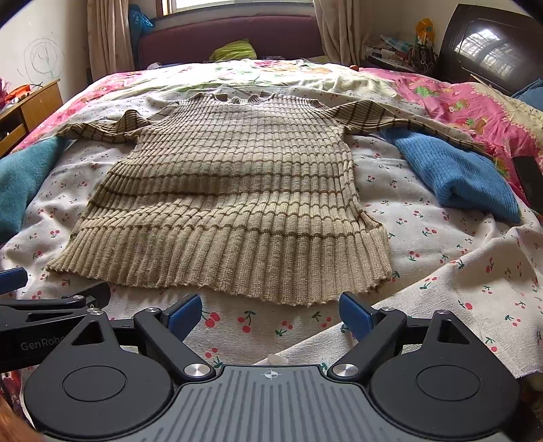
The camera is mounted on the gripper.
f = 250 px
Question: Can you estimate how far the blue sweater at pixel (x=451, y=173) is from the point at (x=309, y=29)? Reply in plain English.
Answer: Somewhere around 2.046 m.

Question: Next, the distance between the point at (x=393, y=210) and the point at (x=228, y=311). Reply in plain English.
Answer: They're about 0.208 m apart.

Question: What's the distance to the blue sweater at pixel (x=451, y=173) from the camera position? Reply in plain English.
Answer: Estimated at 0.250 m.

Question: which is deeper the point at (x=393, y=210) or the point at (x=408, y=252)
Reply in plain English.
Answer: The point at (x=393, y=210) is further away.

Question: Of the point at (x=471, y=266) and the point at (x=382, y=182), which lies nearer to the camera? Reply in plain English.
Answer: The nearer one is the point at (x=471, y=266).

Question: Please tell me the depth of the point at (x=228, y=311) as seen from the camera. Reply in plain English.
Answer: It's roughly 0.179 m from the lens.

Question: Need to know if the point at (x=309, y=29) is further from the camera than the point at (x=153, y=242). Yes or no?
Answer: Yes

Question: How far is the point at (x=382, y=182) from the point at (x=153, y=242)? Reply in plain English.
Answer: Roughly 0.280 m in a straight line.

